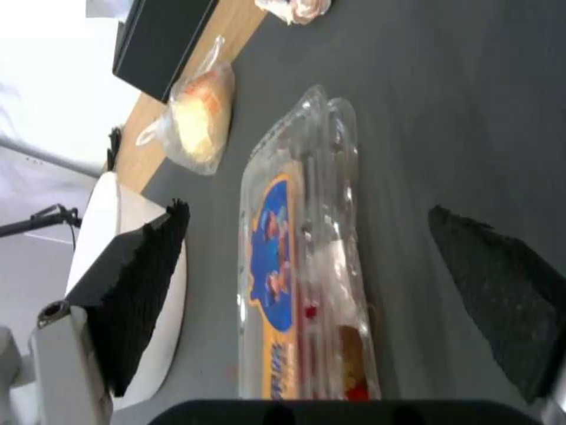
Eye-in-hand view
dist the point at (536, 182) to the point at (124, 161)?
[A] 268mm
[B] 540mm
[C] 380mm
[D] 766mm
[D] 766mm

dist the point at (446, 100) to the point at (342, 102)?
[A] 76mm
[B] 355mm
[C] 35mm
[D] 164mm
[A] 76mm

dist the point at (176, 61) to the point at (400, 310)?
[A] 494mm
[B] 934mm
[A] 494mm

Range to the point at (536, 182)?
[A] 30mm
[B] 82mm
[C] 50mm
[D] 136mm
[D] 136mm

distance from camera to the point at (355, 71)?
[A] 226mm
[B] 321mm
[A] 226mm

